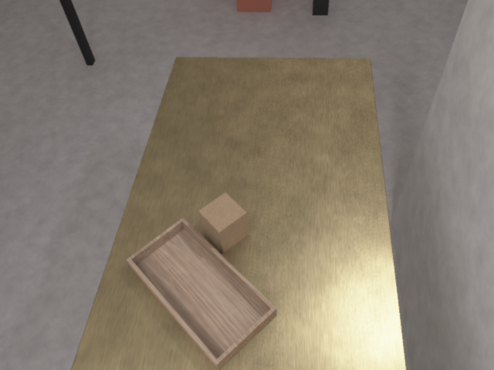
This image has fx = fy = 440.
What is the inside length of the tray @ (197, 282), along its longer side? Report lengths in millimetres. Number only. 240
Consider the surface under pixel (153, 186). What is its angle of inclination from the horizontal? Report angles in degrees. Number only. 0
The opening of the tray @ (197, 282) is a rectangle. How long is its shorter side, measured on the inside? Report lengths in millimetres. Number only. 116
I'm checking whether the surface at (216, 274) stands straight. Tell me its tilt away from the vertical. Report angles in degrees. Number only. 90
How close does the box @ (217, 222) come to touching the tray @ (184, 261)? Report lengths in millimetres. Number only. 14
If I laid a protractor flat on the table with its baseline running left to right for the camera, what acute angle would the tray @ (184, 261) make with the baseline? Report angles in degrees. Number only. 47
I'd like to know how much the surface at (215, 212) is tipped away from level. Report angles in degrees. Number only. 0
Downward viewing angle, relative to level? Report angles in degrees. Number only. 51
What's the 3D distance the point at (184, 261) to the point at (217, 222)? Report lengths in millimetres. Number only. 104
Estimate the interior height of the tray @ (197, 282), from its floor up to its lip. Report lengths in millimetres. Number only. 25
